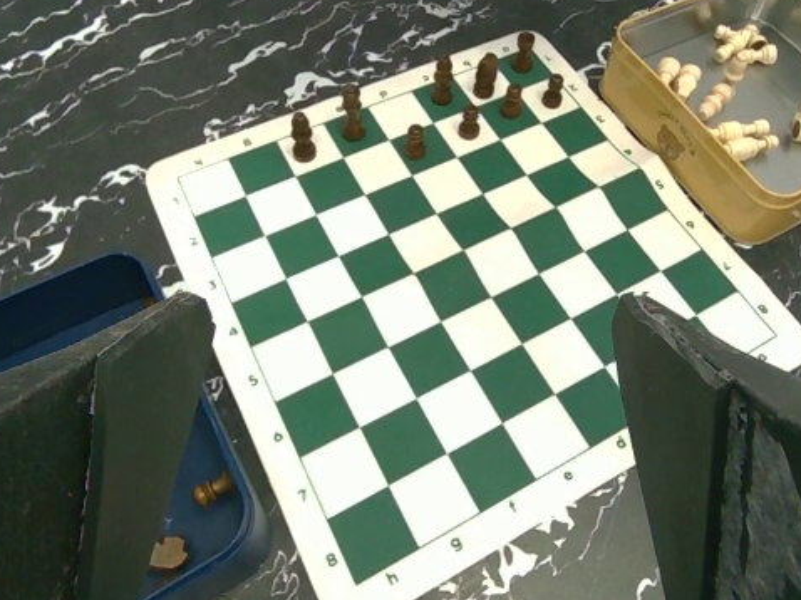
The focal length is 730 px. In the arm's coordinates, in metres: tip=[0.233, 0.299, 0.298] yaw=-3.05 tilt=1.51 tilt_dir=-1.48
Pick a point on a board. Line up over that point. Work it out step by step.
Board: pixel (411, 282)
Spot straight below the gripper: (413, 579)
Offset right in the picture ≈ -0.004 m
Offset up in the picture ≈ 0.175 m
Picture right, in the arm's axes = (cos(yaw), sin(yaw)) = (cos(-3.05), sin(-3.05)) = (-0.996, -0.091)
Picture up, in the arm's axes = (-sin(yaw), cos(yaw)) = (0.091, -0.996)
Move = offset right · picture right + offset up · picture up = -0.004 · (-0.996, -0.091) + 0.175 · (0.091, -0.996) = (0.020, -0.174) m
Goal = tip + move = (0.233, 0.299) + (0.020, -0.174) = (0.253, 0.125) m
Distance to move = √(0.020² + (-0.174)²) = 0.175 m
Lined up before moving (within 0.02 m)? 0.175 ≥ 0.02, so no
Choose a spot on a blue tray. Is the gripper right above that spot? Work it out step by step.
Blue tray: pixel (51, 315)
Spot straight below the gripper: (413, 579)
Offset right in the picture ≈ -0.214 m
Offset up in the picture ≈ 0.135 m
Picture right, in the arm's axes = (cos(yaw), sin(yaw)) = (cos(-3.05), sin(-3.05)) = (-0.996, -0.091)
Picture up, in the arm's axes = (-sin(yaw), cos(yaw)) = (0.091, -0.996)
Move = offset right · picture right + offset up · picture up = -0.214 · (-0.996, -0.091) + 0.135 · (0.091, -0.996) = (0.225, -0.115) m
Goal = tip + move = (0.233, 0.299) + (0.225, -0.115) = (0.458, 0.184) m
Distance to move = √(0.225² + (-0.115)²) = 0.253 m
Lined up (within 0.02 m)? 0.253 ≥ 0.02, so no
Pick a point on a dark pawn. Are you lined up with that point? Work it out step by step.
Dark pawn: pixel (555, 81)
Spot straight below the gripper: (413, 579)
Offset right in the picture ≈ 0.102 m
Offset up in the picture ≈ 0.333 m
Picture right, in the arm's axes = (cos(yaw), sin(yaw)) = (cos(-3.05), sin(-3.05)) = (-0.996, -0.091)
Picture up, in the arm's axes = (-sin(yaw), cos(yaw)) = (0.091, -0.996)
Move = offset right · picture right + offset up · picture up = 0.102 · (-0.996, -0.091) + 0.333 · (0.091, -0.996) = (-0.071, -0.341) m
Goal = tip + move = (0.233, 0.299) + (-0.071, -0.341) = (0.162, -0.042) m
Distance to move = √((-0.071)² + (-0.341)²) = 0.348 m
Lined up (within 0.02 m)? 0.348 ≥ 0.02, so no
